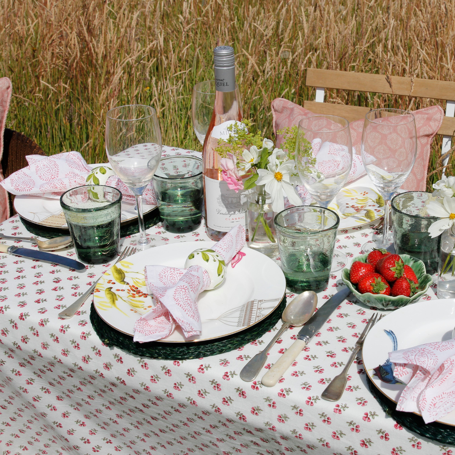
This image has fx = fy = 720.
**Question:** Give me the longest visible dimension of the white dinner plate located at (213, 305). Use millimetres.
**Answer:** 270mm

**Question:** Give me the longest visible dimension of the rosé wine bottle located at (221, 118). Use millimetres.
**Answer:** 318mm

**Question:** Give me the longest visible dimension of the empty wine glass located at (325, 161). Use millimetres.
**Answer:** 228mm

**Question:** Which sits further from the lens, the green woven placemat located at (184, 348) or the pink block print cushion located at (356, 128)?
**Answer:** the pink block print cushion

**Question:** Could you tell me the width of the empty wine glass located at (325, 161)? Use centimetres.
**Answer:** 8cm

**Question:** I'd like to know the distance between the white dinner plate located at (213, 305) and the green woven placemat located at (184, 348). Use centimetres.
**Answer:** 10cm

